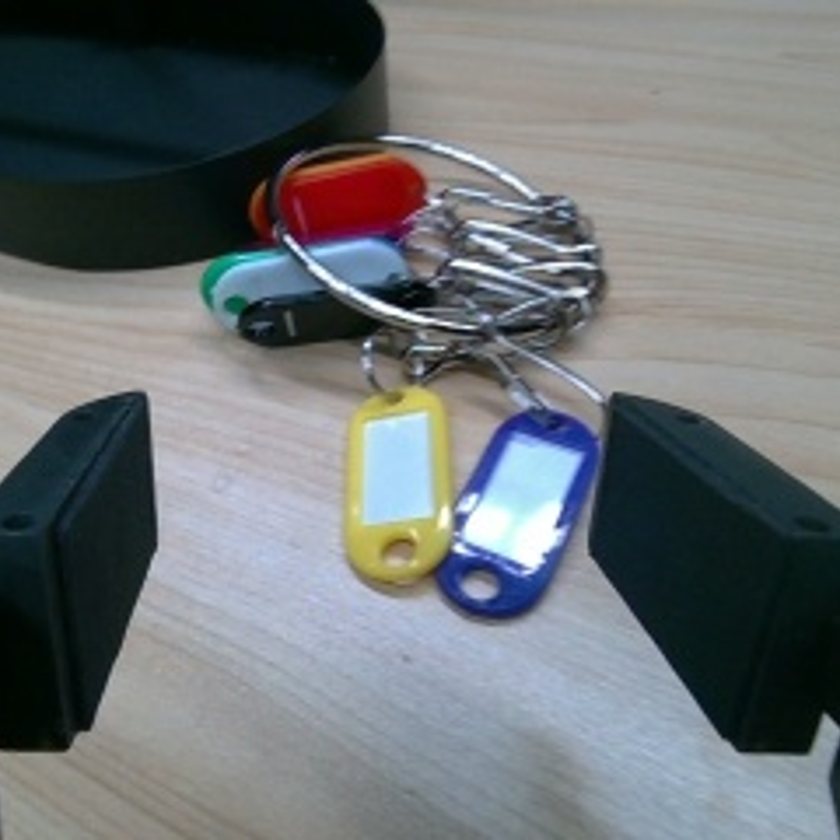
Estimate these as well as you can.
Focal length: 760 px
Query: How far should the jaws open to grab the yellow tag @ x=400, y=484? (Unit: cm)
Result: 2.0
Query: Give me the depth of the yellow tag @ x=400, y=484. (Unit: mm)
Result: 152
